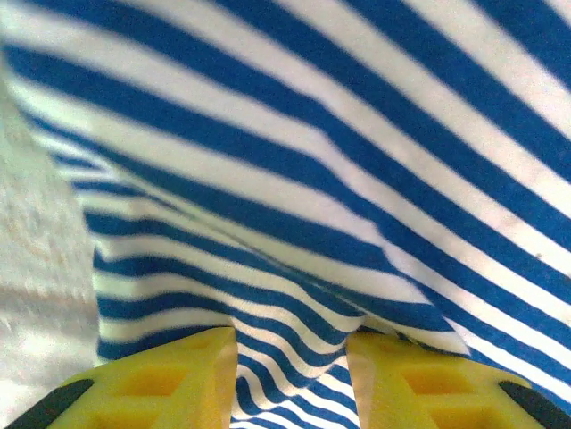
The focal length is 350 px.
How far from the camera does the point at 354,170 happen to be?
64 millimetres

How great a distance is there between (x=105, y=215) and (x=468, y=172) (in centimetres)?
6.9

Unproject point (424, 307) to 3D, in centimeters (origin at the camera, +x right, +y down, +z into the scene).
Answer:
(2.8, 1.9, 7.2)

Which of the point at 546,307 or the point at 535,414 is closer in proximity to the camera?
the point at 535,414

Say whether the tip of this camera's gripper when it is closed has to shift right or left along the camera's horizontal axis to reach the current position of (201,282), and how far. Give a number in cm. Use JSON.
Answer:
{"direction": "left", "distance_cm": 2.1}

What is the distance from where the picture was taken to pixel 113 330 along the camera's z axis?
3.11 inches

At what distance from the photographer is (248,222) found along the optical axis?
0.064m

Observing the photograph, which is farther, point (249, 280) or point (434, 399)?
point (249, 280)

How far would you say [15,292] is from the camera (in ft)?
0.291

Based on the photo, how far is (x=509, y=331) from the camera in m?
0.083

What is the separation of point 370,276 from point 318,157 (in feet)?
0.084

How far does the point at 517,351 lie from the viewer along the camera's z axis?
87mm

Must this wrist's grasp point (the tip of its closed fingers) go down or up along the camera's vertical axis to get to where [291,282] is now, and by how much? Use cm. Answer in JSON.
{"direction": "up", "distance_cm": 2.0}

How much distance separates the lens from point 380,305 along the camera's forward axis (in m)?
0.071

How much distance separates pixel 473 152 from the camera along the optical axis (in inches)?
2.39

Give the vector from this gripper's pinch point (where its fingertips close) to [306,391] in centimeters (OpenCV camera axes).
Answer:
(0.4, 1.6, 0.8)

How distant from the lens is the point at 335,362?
9.2 centimetres

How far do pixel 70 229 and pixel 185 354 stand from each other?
0.037 m

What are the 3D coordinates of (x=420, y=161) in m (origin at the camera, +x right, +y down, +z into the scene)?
(0.023, -0.010, 0.063)

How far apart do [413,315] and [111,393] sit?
0.191ft

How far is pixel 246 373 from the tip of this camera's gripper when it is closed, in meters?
0.016

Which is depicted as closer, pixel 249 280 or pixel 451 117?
pixel 451 117

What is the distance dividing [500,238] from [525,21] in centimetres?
3.9

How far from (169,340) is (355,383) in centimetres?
4.7

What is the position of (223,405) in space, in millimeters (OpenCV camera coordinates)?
(-15, 43, 78)
